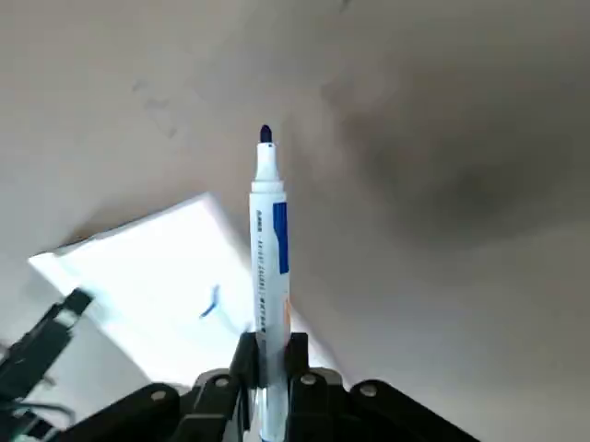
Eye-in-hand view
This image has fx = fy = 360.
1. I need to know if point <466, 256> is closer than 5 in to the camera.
No.
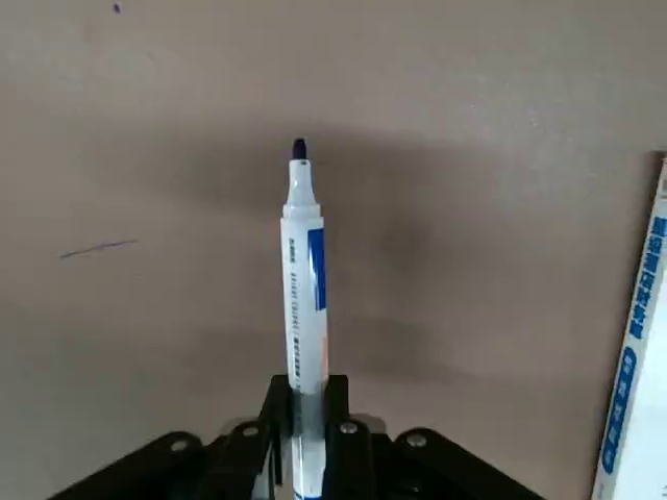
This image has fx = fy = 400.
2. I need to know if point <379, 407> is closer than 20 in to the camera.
Yes.
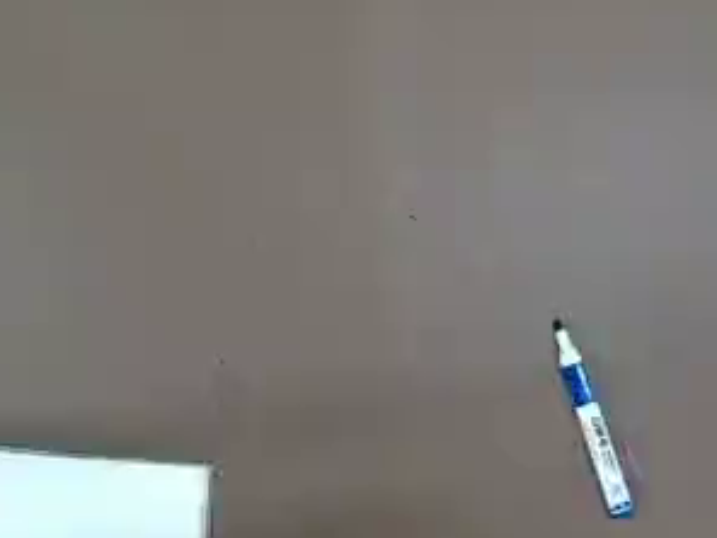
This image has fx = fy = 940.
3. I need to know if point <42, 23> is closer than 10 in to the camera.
No.
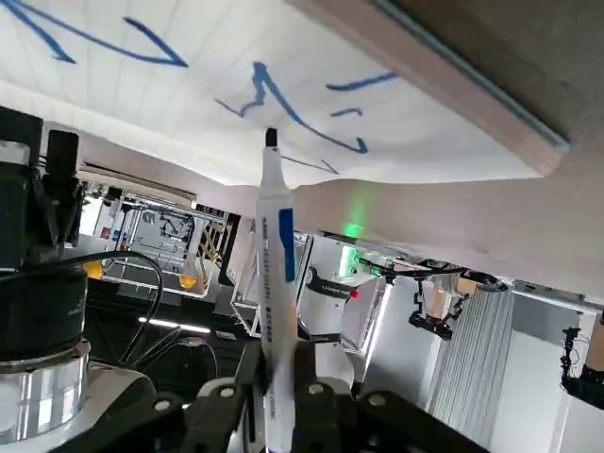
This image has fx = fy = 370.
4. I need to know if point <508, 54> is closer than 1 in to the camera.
No.
